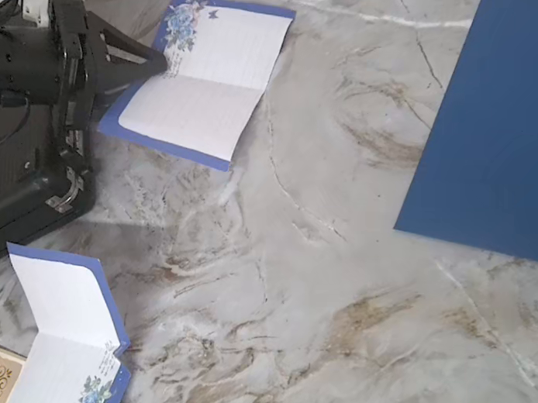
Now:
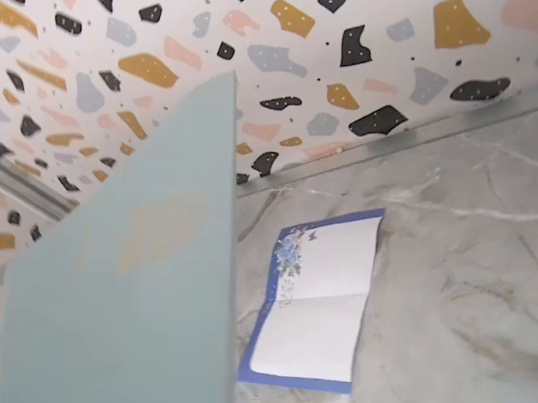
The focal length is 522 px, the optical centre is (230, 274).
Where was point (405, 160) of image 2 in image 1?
out of view
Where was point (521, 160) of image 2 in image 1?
out of view
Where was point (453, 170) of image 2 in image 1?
out of view
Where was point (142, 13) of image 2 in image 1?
out of view
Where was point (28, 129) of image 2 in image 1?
out of view
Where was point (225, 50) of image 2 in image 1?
out of view
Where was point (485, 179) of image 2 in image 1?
out of view
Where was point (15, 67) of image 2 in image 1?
out of view
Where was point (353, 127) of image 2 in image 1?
out of view
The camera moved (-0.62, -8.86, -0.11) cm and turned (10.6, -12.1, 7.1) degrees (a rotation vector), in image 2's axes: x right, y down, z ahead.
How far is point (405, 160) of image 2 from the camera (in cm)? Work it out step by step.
Same point in image 1: out of view, so can't triangulate
Depth by eye ~ 49.8 cm
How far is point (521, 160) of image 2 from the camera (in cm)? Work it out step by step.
Same point in image 1: out of view, so can't triangulate
Depth by eye ~ 41.6 cm
